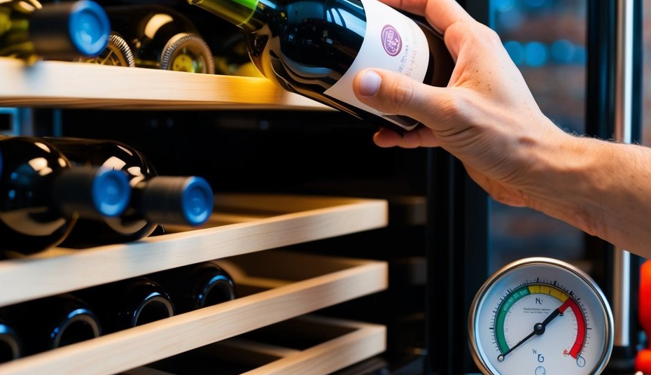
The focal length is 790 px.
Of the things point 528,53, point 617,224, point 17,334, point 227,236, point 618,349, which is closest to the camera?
point 17,334

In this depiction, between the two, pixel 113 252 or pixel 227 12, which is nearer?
pixel 113 252

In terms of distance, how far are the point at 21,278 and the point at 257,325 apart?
0.27 meters

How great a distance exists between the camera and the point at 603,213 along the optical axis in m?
0.86

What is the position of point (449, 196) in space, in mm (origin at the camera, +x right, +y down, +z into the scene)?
(161, 11, 1028)

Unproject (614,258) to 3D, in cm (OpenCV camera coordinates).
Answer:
(38, 9, 105)

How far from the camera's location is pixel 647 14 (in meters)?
3.41

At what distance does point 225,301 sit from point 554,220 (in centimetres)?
276

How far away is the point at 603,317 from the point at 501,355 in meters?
0.12

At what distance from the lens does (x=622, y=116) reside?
105cm

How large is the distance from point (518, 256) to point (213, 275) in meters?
2.54

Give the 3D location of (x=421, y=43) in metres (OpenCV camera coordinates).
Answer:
(0.10, -0.15, 0.80)

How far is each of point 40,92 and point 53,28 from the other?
0.04 metres

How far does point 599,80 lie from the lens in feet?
3.55

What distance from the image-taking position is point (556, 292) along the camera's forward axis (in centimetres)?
91

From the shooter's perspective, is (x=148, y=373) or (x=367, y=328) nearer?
(x=148, y=373)

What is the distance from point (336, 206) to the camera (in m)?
0.89

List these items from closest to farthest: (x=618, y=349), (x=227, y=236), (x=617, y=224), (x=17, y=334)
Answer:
(x=17, y=334), (x=227, y=236), (x=617, y=224), (x=618, y=349)

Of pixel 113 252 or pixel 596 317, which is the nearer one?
pixel 113 252

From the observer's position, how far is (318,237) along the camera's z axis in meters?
0.82

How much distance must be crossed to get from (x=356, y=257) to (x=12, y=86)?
628mm

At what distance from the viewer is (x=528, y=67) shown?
11.8 feet

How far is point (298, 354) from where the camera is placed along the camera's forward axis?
81cm
